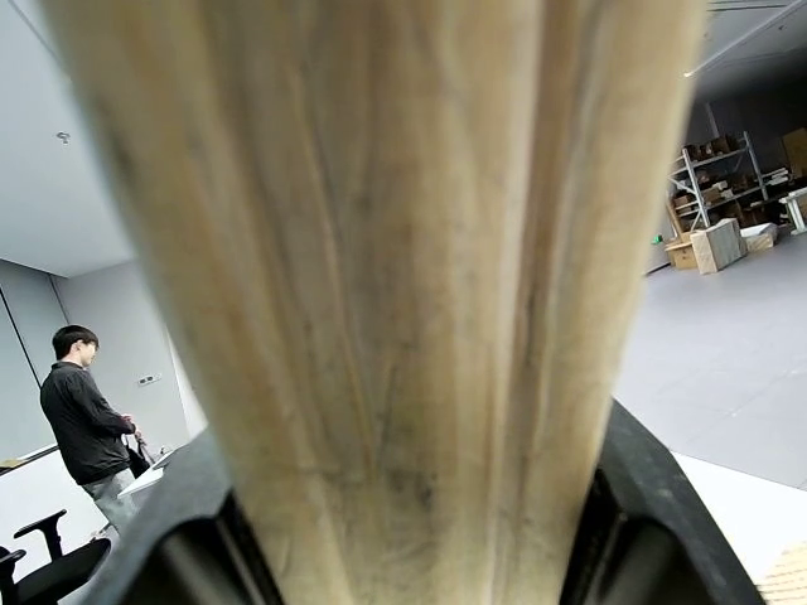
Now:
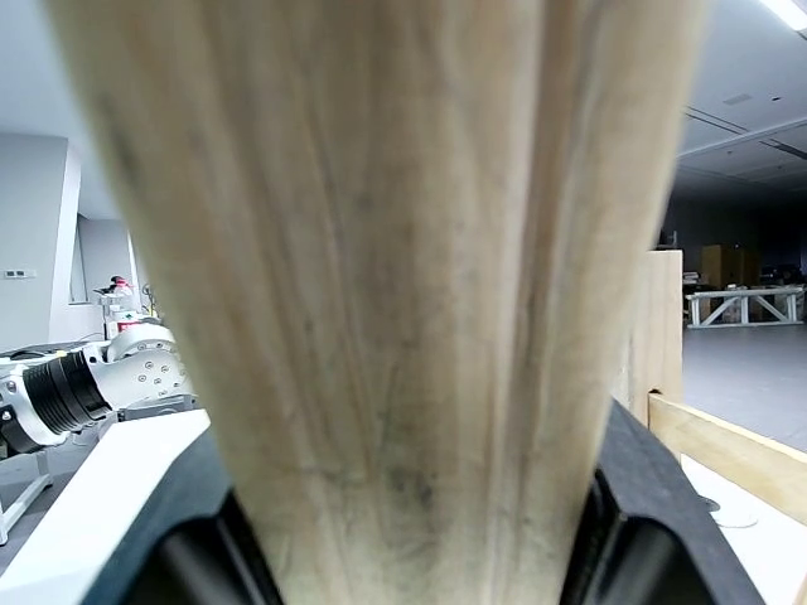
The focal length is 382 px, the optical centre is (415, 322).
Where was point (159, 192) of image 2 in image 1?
moved
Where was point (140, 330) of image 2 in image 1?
hidden
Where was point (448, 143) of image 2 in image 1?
moved
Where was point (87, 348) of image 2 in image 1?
hidden
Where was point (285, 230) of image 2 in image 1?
moved
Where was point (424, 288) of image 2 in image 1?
moved
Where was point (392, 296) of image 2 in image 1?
moved
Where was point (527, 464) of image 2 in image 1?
moved
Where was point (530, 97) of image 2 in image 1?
moved
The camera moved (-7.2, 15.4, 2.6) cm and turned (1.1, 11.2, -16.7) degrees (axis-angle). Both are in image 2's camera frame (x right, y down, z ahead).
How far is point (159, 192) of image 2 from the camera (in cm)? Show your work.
In image 1: it moved, so can't triangulate
Depth ≈ 4.1 cm
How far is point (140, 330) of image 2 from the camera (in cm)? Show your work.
In image 1: hidden, so can't triangulate
Depth ≈ 32.4 cm
